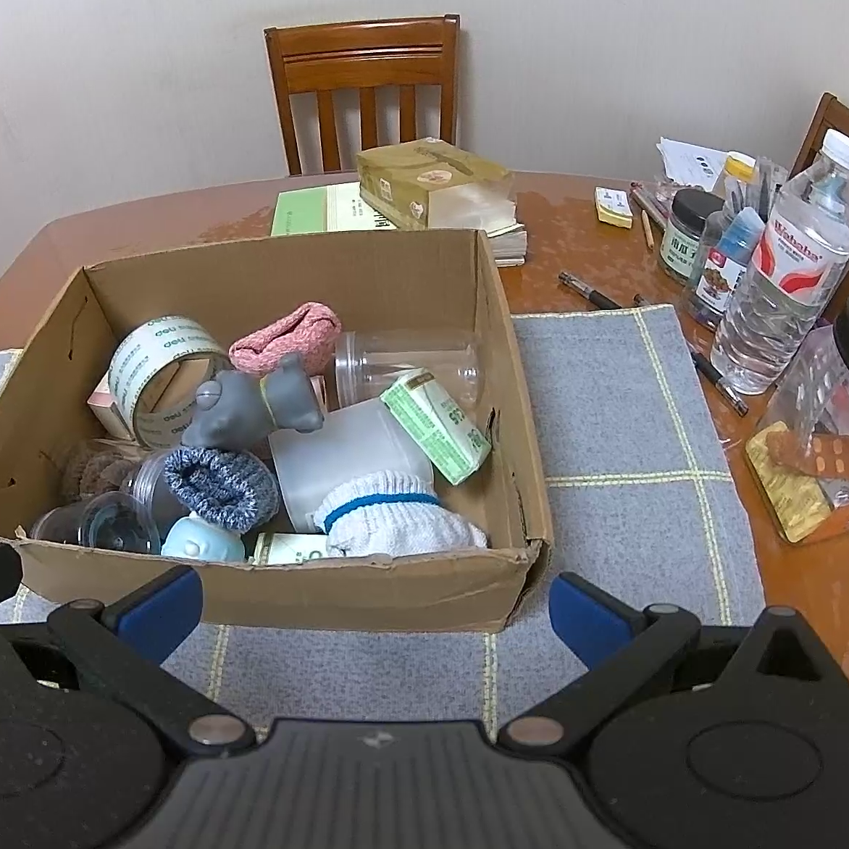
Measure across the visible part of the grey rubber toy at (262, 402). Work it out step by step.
Real size ≈ 6.6 cm
Edges: (192, 421), (313, 389)
Size in pixels = √((313 - 192)² + (421 - 389)²) = 125 px
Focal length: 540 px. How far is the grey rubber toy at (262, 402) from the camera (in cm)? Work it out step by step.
Distance from the camera = focal length × real size / size in pixels = 540 × 6.6 / 125 = 28.5 cm
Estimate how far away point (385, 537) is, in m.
0.252
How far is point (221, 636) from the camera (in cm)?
28.4
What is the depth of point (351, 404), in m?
0.337
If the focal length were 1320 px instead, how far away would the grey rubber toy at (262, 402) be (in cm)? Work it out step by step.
Distance from the camera = focal length × real size / size in pixels = 1320 × 6.6 / 125 = 69.7 cm
